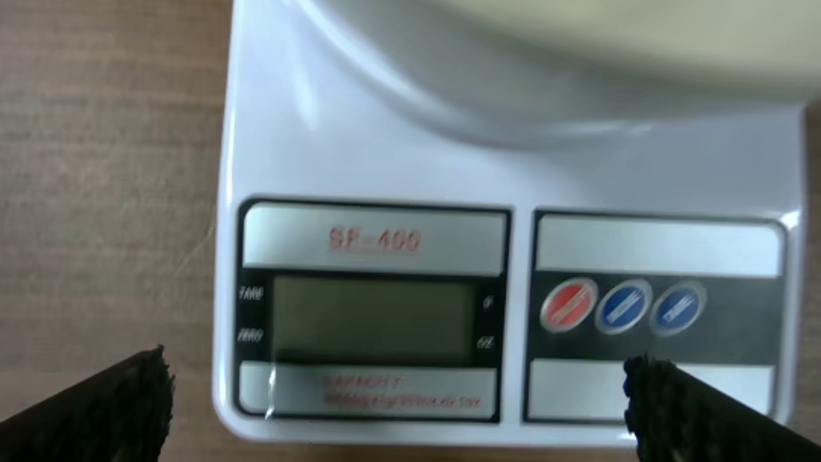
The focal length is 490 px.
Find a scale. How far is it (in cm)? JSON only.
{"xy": [377, 134], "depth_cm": 12.3}
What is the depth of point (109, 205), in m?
0.14
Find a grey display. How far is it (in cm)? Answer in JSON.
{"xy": [371, 320], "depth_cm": 12.3}
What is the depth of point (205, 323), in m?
0.14
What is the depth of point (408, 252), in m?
0.12
